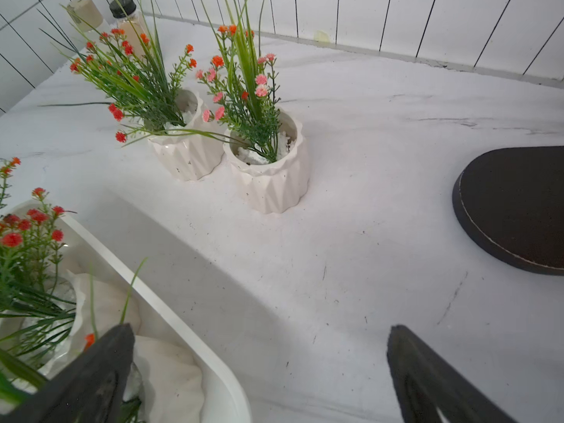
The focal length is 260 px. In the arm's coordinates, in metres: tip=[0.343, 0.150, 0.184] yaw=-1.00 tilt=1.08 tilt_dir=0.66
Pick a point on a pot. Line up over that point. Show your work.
Pot: at (273, 185)
Going straight down, the gripper lands at: (289, 365)
Error right in the picture: about -0.005 m
Error up in the picture: about 0.144 m
Picture right, in the arm's axes = (cos(yaw), sin(yaw)) = (cos(-1.00), sin(-1.00)) = (0.540, -0.841)
Picture up, in the arm's axes = (-sin(yaw), cos(yaw)) = (0.841, 0.540)
Move = error right * picture right + error up * picture up = -0.005 * (0.540, -0.841) + 0.144 * (0.841, 0.540) = (0.118, 0.082) m
Target = tip + move = (0.343, 0.150) + (0.118, 0.082) = (0.461, 0.232) m
Length of the move = sqrt(0.118^2 + 0.082^2) = 0.144 m
Lined up to begin with (within 0.02 m)? 0.144 >= 0.02, so no
